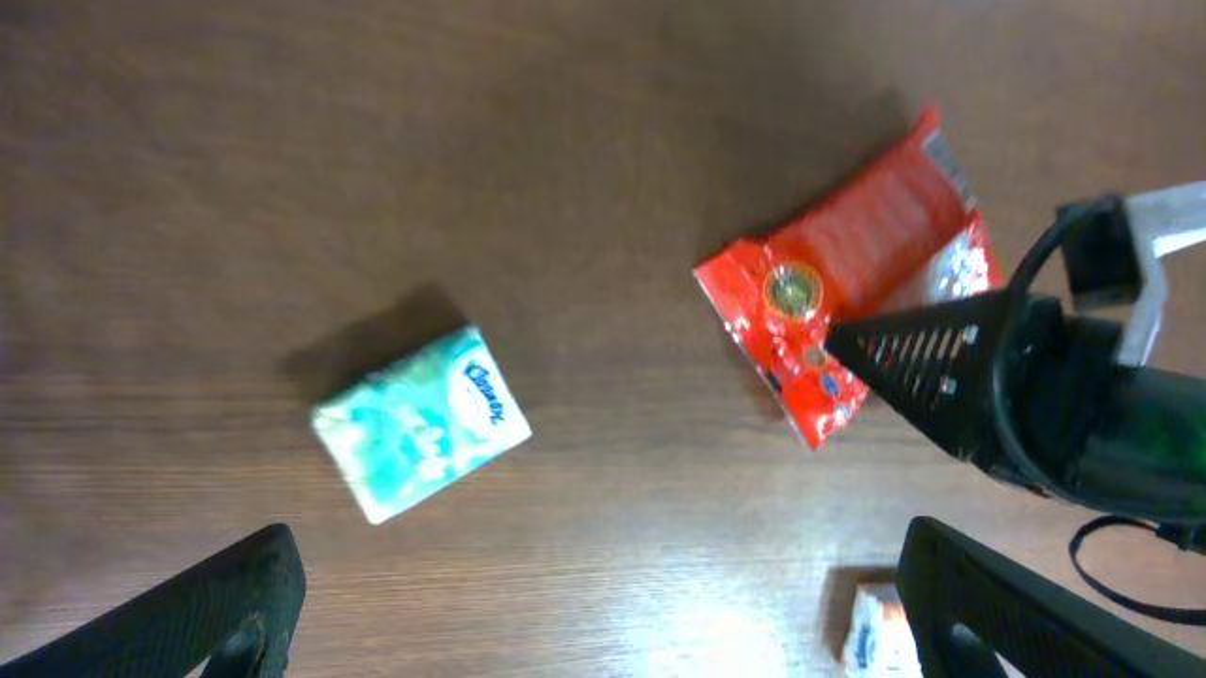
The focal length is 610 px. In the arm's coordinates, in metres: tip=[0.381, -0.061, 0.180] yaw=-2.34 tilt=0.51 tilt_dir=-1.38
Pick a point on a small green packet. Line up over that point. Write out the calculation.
Small green packet: pixel (428, 417)
Spot straight below the gripper: (479, 403)
Gap right in the image ~ -0.021 m
Gap up in the image ~ -0.005 m
Image right, in the arm's axes = (cos(yaw), sin(yaw)) = (cos(-2.34), sin(-2.34)) = (-0.696, -0.718)
Image up, in the arm's axes = (-sin(yaw), cos(yaw)) = (0.718, -0.696)
Move = gap right * image right + gap up * image up = -0.021 * (-0.696, -0.718) + (-0.005) * (0.718, -0.696) = (0.011, 0.019) m
Goal = tip + move = (0.381, -0.061) + (0.011, 0.019) = (0.392, -0.042) m
Length of the move = sqrt(0.011**2 + 0.019**2) = 0.022 m
Lined up already (within 0.02 m)? 0.022 >= 0.02, so no
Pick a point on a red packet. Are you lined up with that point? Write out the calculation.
Red packet: pixel (886, 251)
Spot straight below the gripper: (479, 403)
Gap right in the image ~ 0.198 m
Gap up in the image ~ 0.069 m
Image right, in the arm's axes = (cos(yaw), sin(yaw)) = (cos(-2.34), sin(-2.34)) = (-0.696, -0.718)
Image up, in the arm's axes = (-sin(yaw), cos(yaw)) = (0.718, -0.696)
Move = gap right * image right + gap up * image up = 0.198 * (-0.696, -0.718) + 0.069 * (0.718, -0.696) = (-0.088, -0.190) m
Goal = tip + move = (0.381, -0.061) + (-0.088, -0.190) = (0.293, -0.251) m
Length of the move = sqrt((-0.088)**2 + (-0.190)**2) = 0.209 m
Lined up (within 0.02 m)? 0.209 >= 0.02, so no
